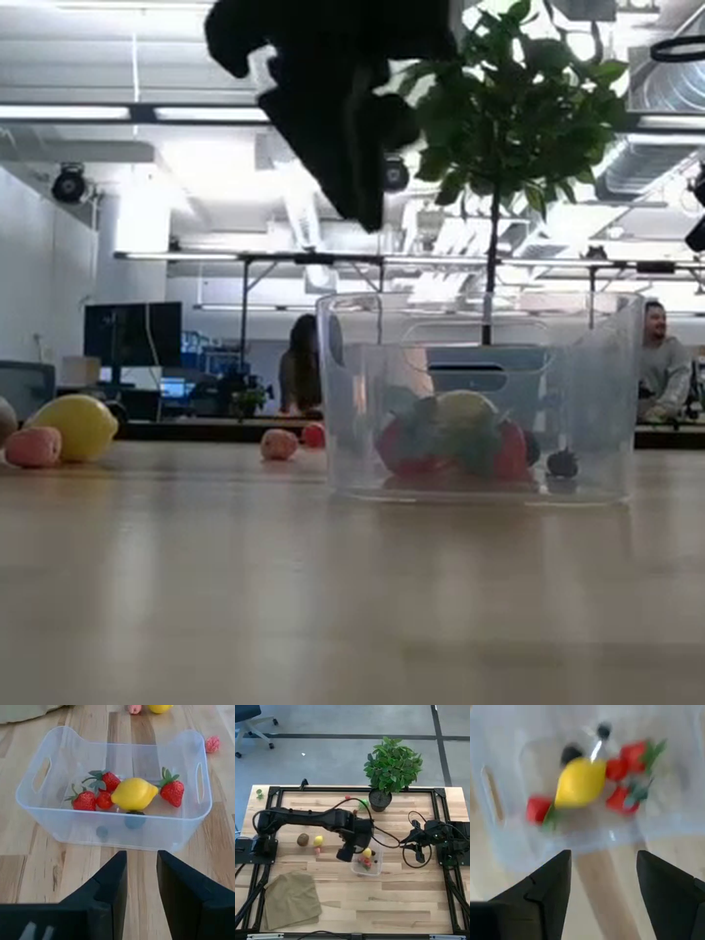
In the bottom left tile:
The distance separating the small dark berry at pixel (134, 822) and the spot at pixel (75, 740) is roughly 191 millimeters.
The range from the camera to the small dark berry at pixel (134, 822) is 212 millimeters.
The distance between the lens and the spot at pixel (100, 750) is 365 millimeters.
Comparing how far the spot at pixel (190, 901) and the spot at pixel (75, 740) are from the camera, the nearer is the spot at pixel (190, 901).
The spot at pixel (194, 754) is at a depth of 289 millimeters.
